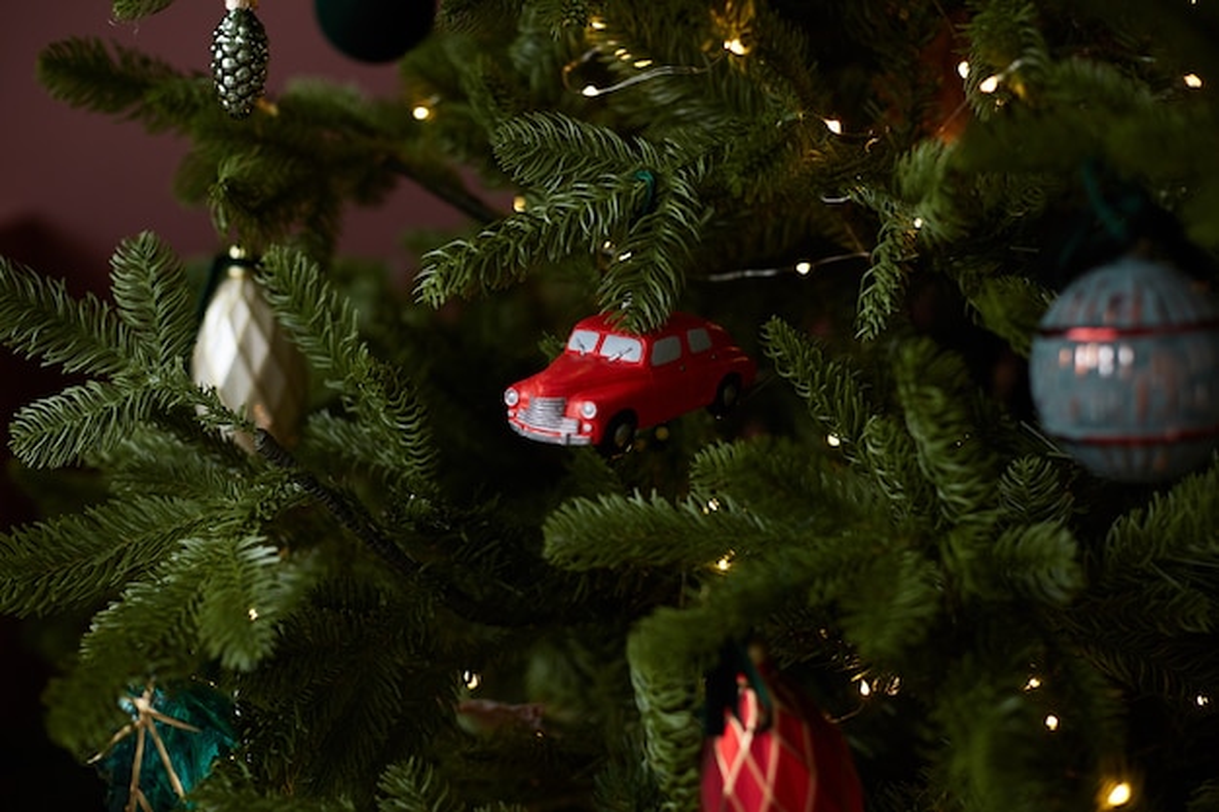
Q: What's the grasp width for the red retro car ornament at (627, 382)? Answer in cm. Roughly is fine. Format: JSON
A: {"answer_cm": 4}
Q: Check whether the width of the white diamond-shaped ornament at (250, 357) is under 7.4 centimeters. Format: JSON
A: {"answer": true}
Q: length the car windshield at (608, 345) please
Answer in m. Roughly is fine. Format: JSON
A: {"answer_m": 0.03}
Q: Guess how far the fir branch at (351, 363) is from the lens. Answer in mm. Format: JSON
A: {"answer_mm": 708}
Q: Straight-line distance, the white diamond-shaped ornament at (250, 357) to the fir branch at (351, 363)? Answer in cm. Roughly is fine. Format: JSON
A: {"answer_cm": 10}
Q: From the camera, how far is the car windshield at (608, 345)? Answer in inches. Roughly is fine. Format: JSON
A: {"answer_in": 28}
